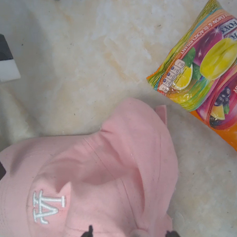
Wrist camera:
larger camera distance the spot at pixel 33,16 or the candy bag at 232,81: the spot at pixel 33,16
true distance the spot at pixel 134,13 to the candy bag at 232,81: 15.6 cm
the spot at pixel 134,13 distance from lens: 25.9 cm
farther from lens, the spot at pixel 15,193 or the spot at pixel 73,111: the spot at pixel 73,111
